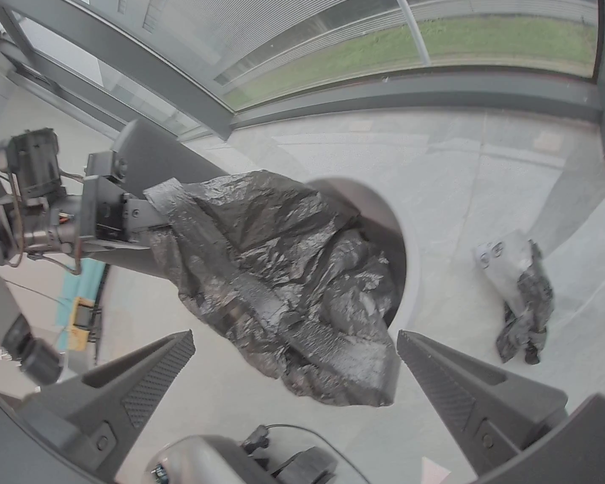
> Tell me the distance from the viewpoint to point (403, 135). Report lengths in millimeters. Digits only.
463
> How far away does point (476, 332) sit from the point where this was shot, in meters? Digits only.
0.284
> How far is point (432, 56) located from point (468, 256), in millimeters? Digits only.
454
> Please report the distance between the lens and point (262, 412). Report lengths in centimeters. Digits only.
45.6
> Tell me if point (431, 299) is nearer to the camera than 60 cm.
Yes
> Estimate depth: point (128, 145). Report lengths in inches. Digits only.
12.0
